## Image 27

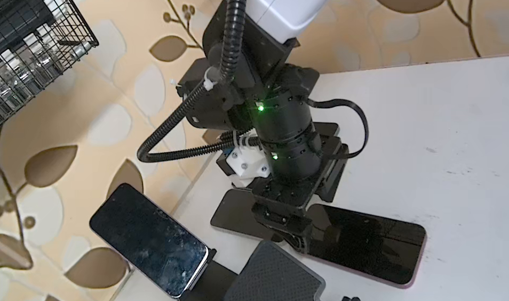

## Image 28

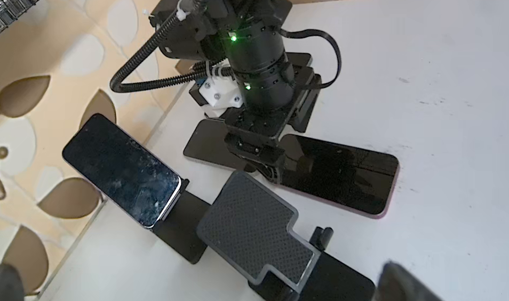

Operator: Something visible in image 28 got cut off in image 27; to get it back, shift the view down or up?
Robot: down
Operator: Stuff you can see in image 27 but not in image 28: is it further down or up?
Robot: up
